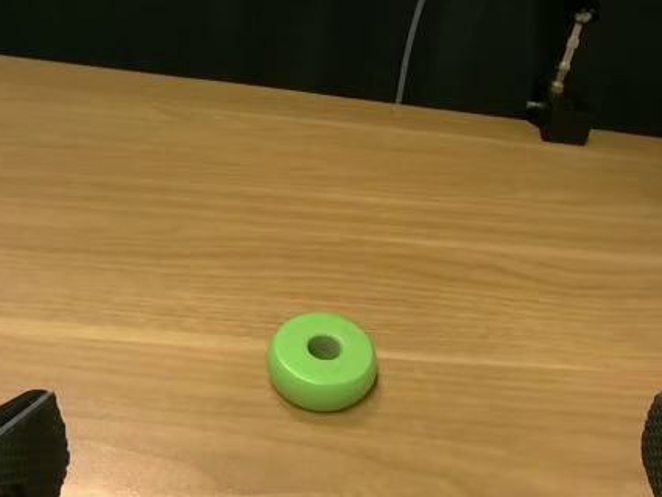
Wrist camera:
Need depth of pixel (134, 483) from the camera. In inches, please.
It's 9.7 in away.
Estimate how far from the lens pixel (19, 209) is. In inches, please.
The depth is 15.0 in.
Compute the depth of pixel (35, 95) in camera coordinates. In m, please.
Close to 0.511 m.
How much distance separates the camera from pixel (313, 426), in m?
Depth: 0.279 m.
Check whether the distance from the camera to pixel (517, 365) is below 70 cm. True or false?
True.
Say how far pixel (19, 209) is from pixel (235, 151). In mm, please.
Approximately 164 mm.
